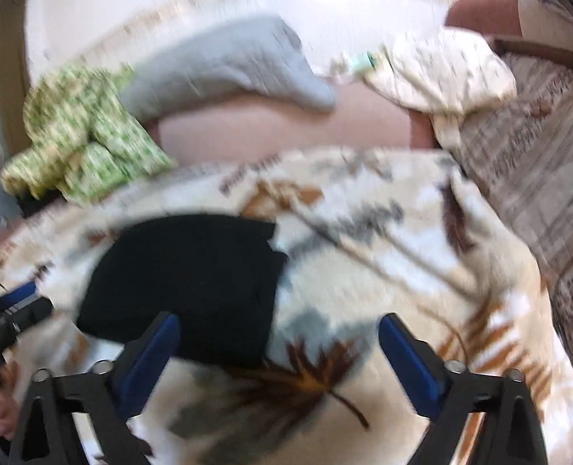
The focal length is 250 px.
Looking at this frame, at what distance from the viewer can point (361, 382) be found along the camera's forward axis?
0.15m

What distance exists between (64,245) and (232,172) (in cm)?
37.0

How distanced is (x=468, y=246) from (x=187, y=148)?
2.035 ft

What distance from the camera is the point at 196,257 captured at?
0.22 metres

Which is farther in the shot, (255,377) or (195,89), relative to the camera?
(195,89)

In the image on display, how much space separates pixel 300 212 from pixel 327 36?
0.69 metres

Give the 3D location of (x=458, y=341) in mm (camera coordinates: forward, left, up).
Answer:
(156, -141, -87)

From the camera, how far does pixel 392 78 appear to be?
1.549 ft

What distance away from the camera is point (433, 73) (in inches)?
15.91

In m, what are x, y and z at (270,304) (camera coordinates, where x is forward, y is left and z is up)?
(0.195, 0.013, -0.057)

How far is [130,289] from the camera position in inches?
8.14

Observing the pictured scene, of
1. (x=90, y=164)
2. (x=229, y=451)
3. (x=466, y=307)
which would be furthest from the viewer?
(x=90, y=164)

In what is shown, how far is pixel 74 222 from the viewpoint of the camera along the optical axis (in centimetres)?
39.0

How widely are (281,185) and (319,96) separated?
0.755 ft

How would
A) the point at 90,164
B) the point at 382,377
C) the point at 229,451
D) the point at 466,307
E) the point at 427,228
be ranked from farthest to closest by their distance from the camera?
1. the point at 90,164
2. the point at 427,228
3. the point at 466,307
4. the point at 382,377
5. the point at 229,451

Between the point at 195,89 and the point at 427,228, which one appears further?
the point at 195,89

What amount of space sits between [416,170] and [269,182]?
270 mm

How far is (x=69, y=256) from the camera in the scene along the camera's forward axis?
1.008 ft

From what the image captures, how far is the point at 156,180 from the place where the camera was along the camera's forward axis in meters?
0.52

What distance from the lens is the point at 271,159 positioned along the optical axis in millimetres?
536

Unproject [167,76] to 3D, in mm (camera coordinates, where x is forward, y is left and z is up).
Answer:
(473, 279, 378)

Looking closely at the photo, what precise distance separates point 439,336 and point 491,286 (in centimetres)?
6.2

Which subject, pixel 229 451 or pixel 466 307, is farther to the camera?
pixel 466 307
